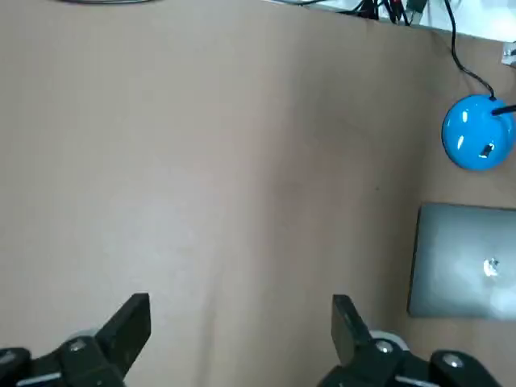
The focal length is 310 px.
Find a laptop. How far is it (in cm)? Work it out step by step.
Location: (464, 251)
Edges: (461, 317), (465, 206)
Span in the image = √((465 - 461)² + (317 - 206)²) = 111 px
True span ≈ 21.4 cm
Distance from the camera = focal length × true span / span in the image = 310 × 21.4 / 111 = 59.8 cm
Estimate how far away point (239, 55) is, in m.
0.54
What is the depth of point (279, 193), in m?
0.56
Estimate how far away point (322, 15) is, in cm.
54.8
